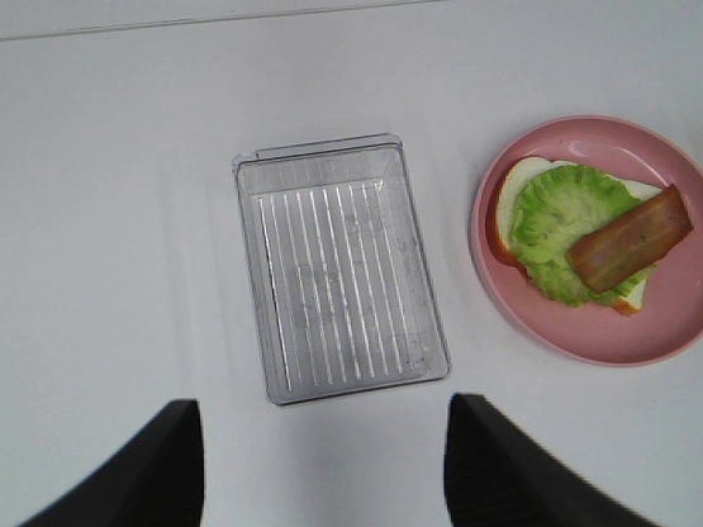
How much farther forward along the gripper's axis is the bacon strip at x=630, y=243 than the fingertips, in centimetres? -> about 36.0 centimetres
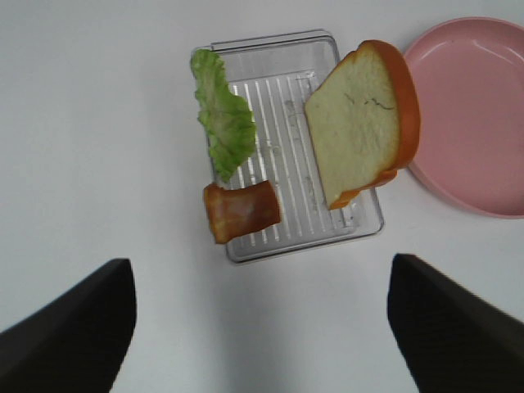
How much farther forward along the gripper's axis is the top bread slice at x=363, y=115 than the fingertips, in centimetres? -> about 19.8 centimetres
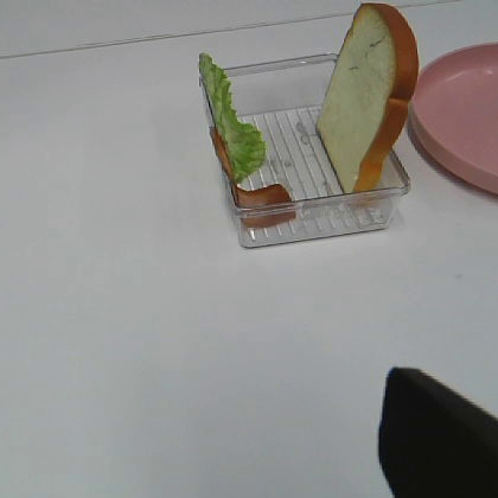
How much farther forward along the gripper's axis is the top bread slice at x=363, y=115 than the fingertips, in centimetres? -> about 36.2 centimetres
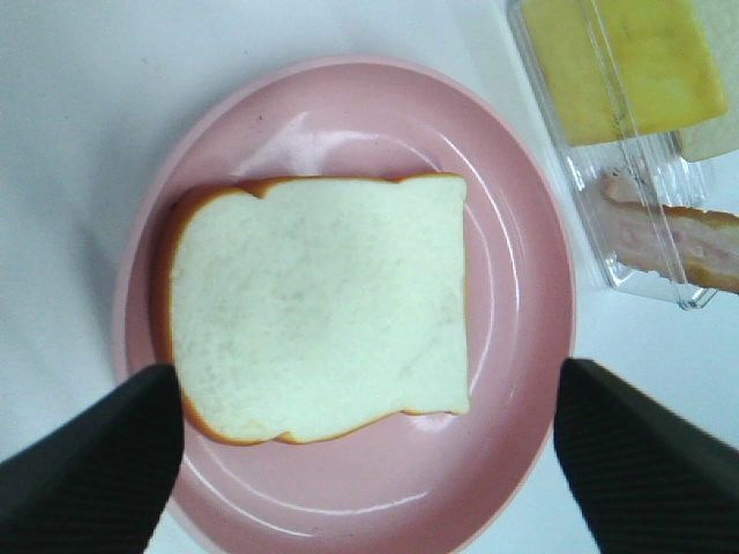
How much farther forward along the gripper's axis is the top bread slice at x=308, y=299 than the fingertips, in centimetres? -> about 9.0 centimetres
